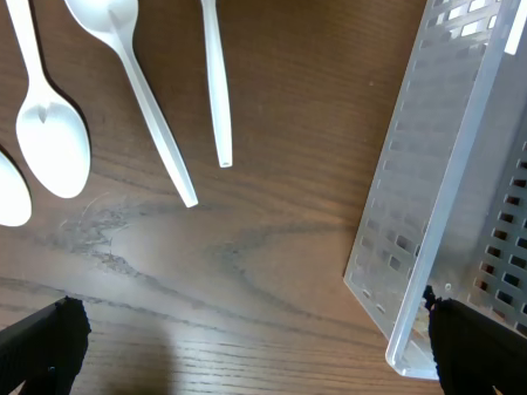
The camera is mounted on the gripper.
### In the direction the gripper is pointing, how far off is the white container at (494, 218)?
That'd be 17.8 cm.

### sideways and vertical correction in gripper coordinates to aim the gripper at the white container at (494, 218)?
Move the gripper 18.4 cm to the right and 7.8 cm down.

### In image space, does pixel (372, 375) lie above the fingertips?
No.

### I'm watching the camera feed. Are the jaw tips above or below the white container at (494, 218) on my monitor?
The jaw tips appear below the white container at (494, 218) in the photo.

